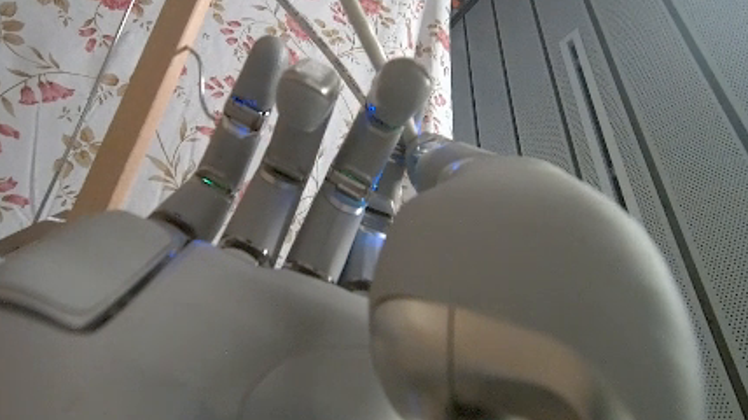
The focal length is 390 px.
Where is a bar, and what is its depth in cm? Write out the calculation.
Pixel: (165, 63)
Endpoints: (132, 76), (172, 94)
Apparent size = √((172 - 132)² + (94 - 76)²) = 44 px
True size ≈ 2.9 cm
Distance from the camera = focal length · true size / apparent size = 390 · 2.9 / 44 = 25.7 cm
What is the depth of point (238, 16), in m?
0.69
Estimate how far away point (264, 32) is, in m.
0.70
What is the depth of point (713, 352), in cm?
89.6
